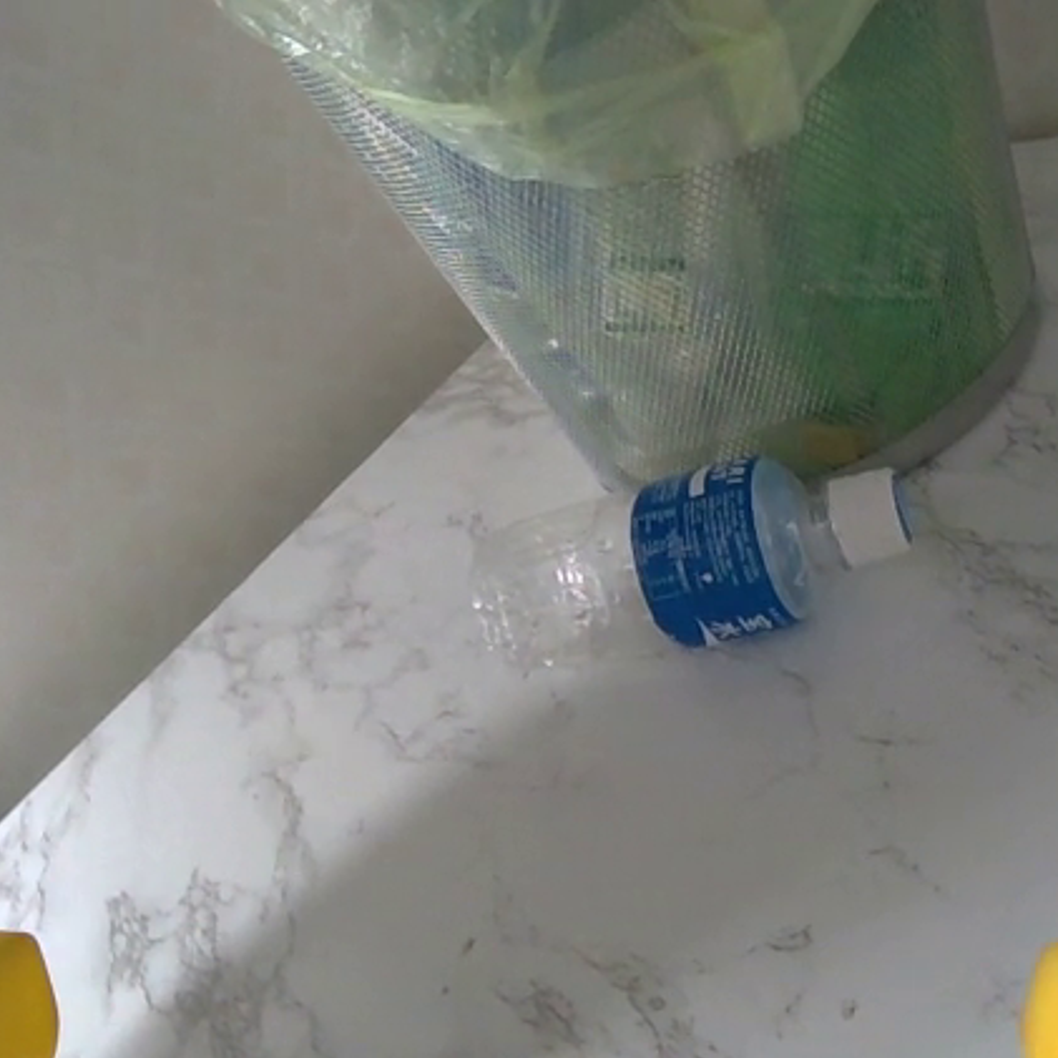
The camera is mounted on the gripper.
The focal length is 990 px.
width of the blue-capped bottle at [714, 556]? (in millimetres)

61 mm

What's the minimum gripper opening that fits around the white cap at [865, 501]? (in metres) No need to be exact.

0.02 m

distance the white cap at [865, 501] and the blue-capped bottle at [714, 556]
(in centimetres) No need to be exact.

5 cm

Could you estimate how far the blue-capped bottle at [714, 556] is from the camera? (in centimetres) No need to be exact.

34 cm

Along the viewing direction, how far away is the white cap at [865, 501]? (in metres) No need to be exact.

0.33 m

